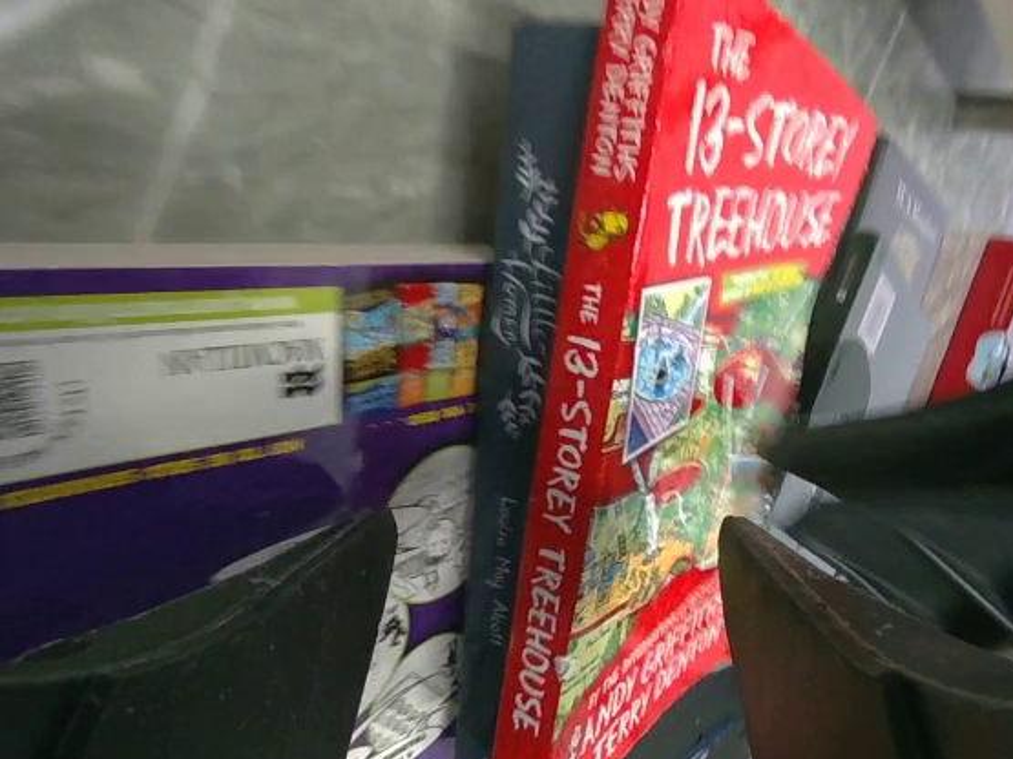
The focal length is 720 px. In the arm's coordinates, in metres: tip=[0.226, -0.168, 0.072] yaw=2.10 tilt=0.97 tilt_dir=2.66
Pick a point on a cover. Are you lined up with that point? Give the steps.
Cover: at (727, 146)
Going straight down, the gripper lands at: (520, 512)
Gap right in the image ≈ 0.059 m
Gap up in the image ≈ 0.072 m
Image right, in the arm's axes = (cos(yaw), sin(yaw)) = (cos(2.10), sin(2.10)) = (-0.505, 0.863)
Image up, in the arm's axes = (-sin(yaw), cos(yaw)) = (-0.863, -0.505)
Move = gap right · image right + gap up · image up = 0.059 · (-0.505, 0.863) + 0.072 · (-0.863, -0.505) = (-0.092, 0.015) m
New position = tip + move = (0.226, -0.168) + (-0.092, 0.015) = (0.134, -0.153) m
Length of the move = √((-0.092)² + 0.015²) = 0.093 m
Lined up (within 0.02 m)? 0.093 ≥ 0.02, so no
